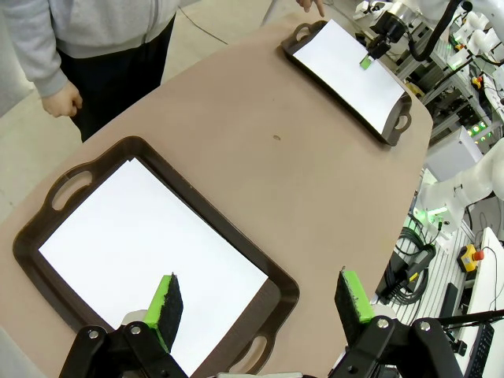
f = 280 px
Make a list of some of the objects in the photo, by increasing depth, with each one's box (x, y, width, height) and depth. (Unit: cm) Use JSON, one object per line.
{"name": "white paper sheet", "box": [40, 159, 227, 217], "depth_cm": 38.5}
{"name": "brown tray", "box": [13, 136, 286, 242], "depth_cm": 44.6}
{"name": "brown tray", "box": [280, 20, 132, 126], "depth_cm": 73.6}
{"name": "white paper sheet", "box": [294, 20, 110, 113], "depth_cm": 73.9}

